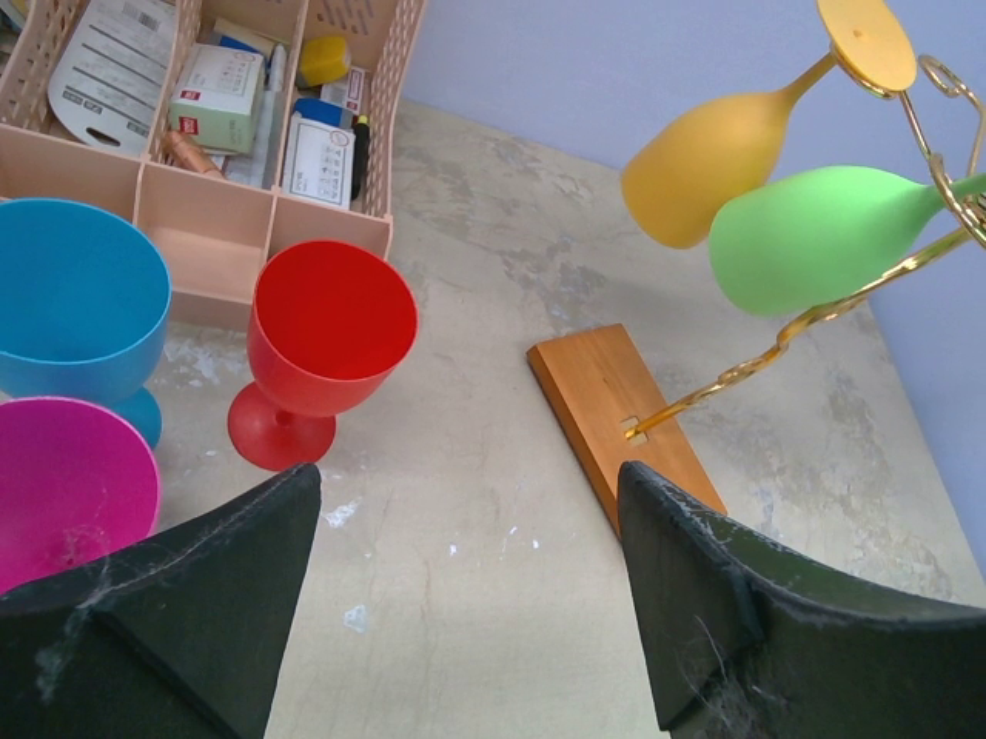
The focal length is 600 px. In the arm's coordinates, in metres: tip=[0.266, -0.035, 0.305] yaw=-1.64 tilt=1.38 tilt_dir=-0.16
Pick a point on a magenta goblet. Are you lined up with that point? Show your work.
Magenta goblet: pixel (70, 485)
Spot straight below the gripper: (287, 625)
Offset right in the image ~ -0.119 m
Offset up in the image ~ 0.041 m
Image right, in the arm's axes = (cos(yaw), sin(yaw)) = (cos(-1.64), sin(-1.64)) = (-0.069, -0.998)
Image up, in the arm's axes = (-sin(yaw), cos(yaw)) = (0.998, -0.069)
Move = offset right * image right + offset up * image up = -0.119 * (-0.069, -0.998) + 0.041 * (0.998, -0.069) = (0.049, 0.116) m
New position = tip + move = (0.266, -0.035) + (0.049, 0.116) = (0.315, 0.081) m
Distance to move = sqrt(0.049**2 + 0.116**2) = 0.126 m
Lined up (within 0.02 m)? 0.126 >= 0.02, so no
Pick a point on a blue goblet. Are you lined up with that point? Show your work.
Blue goblet: pixel (77, 300)
Spot straight below the gripper: (287, 625)
Offset right in the image ~ -0.143 m
Offset up in the image ~ 0.132 m
Image right, in the arm's axes = (cos(yaw), sin(yaw)) = (cos(-1.64), sin(-1.64)) = (-0.069, -0.998)
Image up, in the arm's axes = (-sin(yaw), cos(yaw)) = (0.998, -0.069)
Move = offset right * image right + offset up * image up = -0.143 * (-0.069, -0.998) + 0.132 * (0.998, -0.069) = (0.142, 0.134) m
New position = tip + move = (0.266, -0.035) + (0.142, 0.134) = (0.408, 0.099) m
Distance to move = sqrt(0.142**2 + 0.134**2) = 0.195 m
Lined up (within 0.02 m)? 0.195 >= 0.02, so no
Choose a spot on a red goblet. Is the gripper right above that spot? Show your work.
Red goblet: pixel (332, 330)
Spot straight below the gripper: (287, 625)
Offset right in the image ~ -0.016 m (measured parallel to the ground, though from here the point appears right of the landing spot)
Offset up in the image ~ 0.152 m
Image right, in the arm's axes = (cos(yaw), sin(yaw)) = (cos(-1.64), sin(-1.64)) = (-0.069, -0.998)
Image up, in the arm's axes = (-sin(yaw), cos(yaw)) = (0.998, -0.069)
Move = offset right * image right + offset up * image up = -0.016 * (-0.069, -0.998) + 0.152 * (0.998, -0.069) = (0.153, 0.005) m
New position = tip + move = (0.266, -0.035) + (0.153, 0.005) = (0.419, -0.030) m
Distance to move = sqrt(0.153**2 + 0.005**2) = 0.153 m
Lined up (within 0.02 m)? 0.153 >= 0.02, so no
